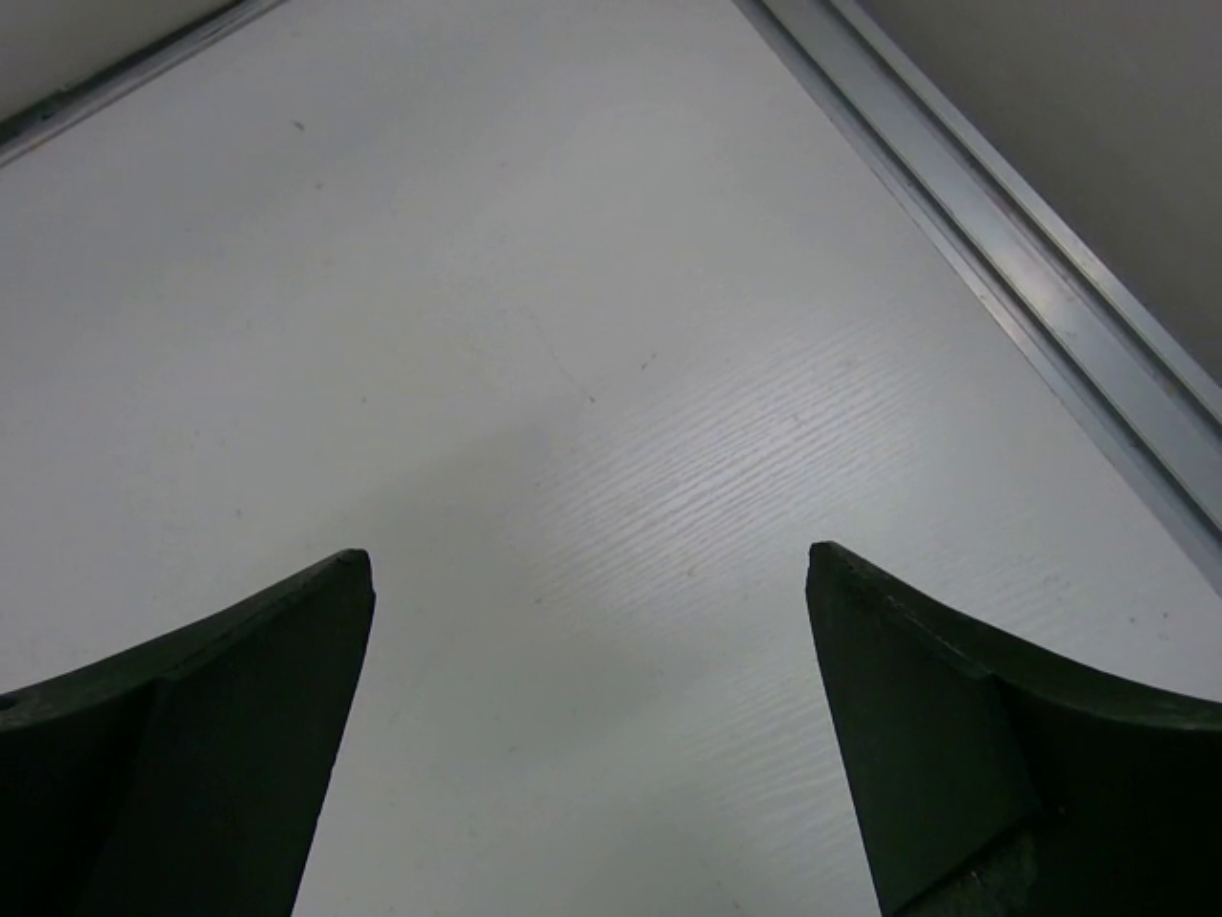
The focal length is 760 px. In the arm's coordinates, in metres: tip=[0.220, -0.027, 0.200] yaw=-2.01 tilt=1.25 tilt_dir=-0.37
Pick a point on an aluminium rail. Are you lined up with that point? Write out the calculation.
Aluminium rail: pixel (993, 249)
Going straight down, the gripper lands at: (706, 664)
Gap right in the image ≈ 0.148 m
Gap up in the image ≈ 0.188 m
Image right, in the arm's axes = (cos(yaw), sin(yaw)) = (cos(-2.01), sin(-2.01)) = (-0.425, -0.905)
Image up, in the arm's axes = (-sin(yaw), cos(yaw)) = (0.905, -0.425)
Move = gap right × image right + gap up × image up = 0.148 × (-0.425, -0.905) + 0.188 × (0.905, -0.425) = (0.107, -0.214) m
Target = tip + move = (0.220, -0.027) + (0.107, -0.214) = (0.327, -0.241) m
Distance to move = √(0.107² + (-0.214)²) = 0.239 m
Lined up (within 0.02 m)? 0.239 ≥ 0.02, so no
